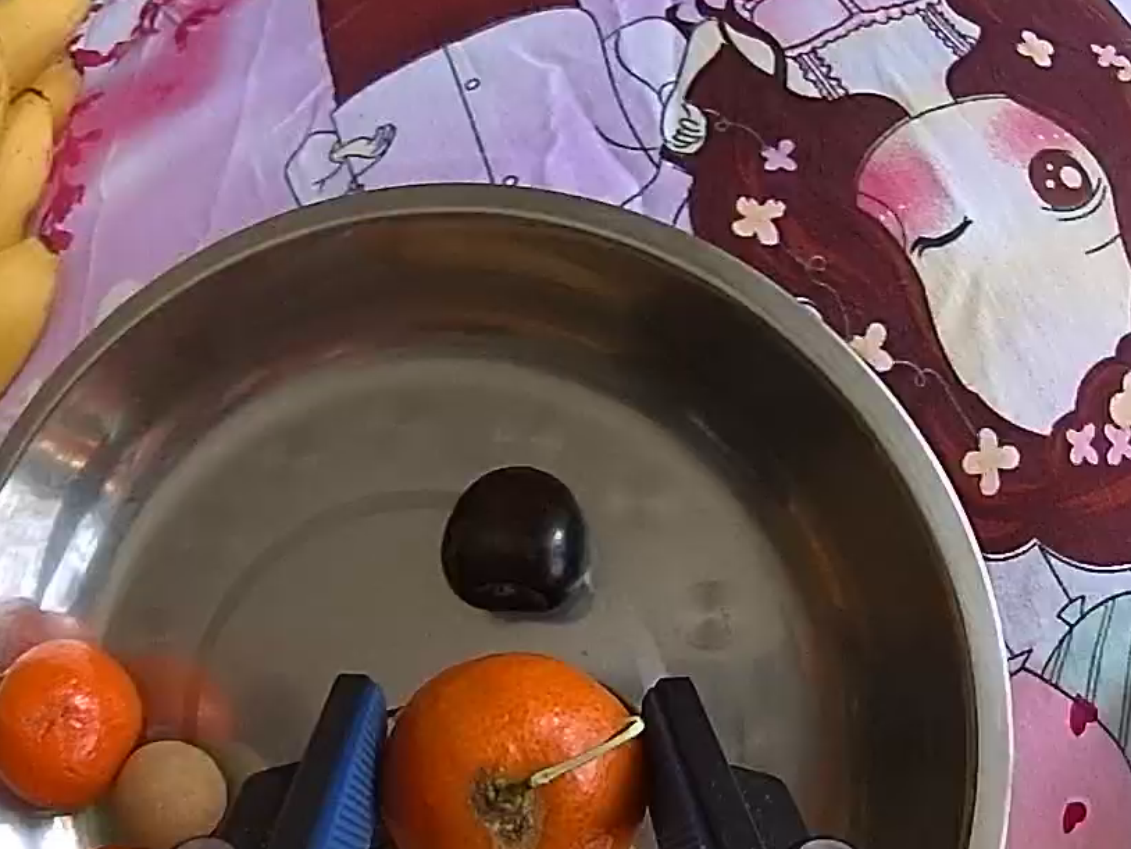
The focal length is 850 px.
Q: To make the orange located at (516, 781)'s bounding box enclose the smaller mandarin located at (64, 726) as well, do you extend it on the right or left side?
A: Left.
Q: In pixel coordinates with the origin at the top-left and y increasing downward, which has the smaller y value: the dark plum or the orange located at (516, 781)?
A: The dark plum.
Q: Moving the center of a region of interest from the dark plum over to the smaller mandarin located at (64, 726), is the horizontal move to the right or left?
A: Left.
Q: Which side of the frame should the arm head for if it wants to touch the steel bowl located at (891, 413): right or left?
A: Right.
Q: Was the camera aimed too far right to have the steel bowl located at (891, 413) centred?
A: No.
